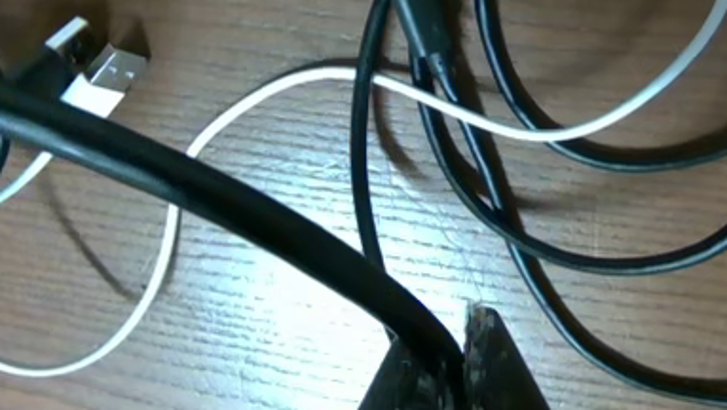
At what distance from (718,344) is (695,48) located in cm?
8.8

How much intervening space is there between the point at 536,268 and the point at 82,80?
0.469ft

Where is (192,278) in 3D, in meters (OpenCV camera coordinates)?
(-0.053, 0.023, 0.207)

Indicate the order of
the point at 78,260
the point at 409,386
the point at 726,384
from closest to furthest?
the point at 409,386
the point at 726,384
the point at 78,260

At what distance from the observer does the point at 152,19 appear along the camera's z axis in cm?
18.4

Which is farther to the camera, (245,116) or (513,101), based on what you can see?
(245,116)

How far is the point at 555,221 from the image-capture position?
0.174 metres

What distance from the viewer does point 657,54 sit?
0.154 meters

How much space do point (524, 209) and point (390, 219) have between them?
0.040m

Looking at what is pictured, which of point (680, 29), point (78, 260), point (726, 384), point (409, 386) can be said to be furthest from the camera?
point (78, 260)

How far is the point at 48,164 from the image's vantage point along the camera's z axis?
0.207m

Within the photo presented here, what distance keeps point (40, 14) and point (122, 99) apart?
35 mm

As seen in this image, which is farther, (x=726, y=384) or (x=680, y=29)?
(x=726, y=384)

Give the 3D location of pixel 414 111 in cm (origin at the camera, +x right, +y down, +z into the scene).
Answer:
(1.5, -2.7, 17.4)

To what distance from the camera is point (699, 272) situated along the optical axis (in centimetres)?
16.8

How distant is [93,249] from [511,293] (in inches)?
5.28

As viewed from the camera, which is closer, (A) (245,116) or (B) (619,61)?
(B) (619,61)

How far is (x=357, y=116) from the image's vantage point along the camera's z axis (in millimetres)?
173

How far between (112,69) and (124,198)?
0.042 metres

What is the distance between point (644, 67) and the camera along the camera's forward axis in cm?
15.6

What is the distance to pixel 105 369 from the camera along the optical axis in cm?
22.5

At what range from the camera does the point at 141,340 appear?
0.716ft

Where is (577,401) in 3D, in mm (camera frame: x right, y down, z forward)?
(67, 61, 189)
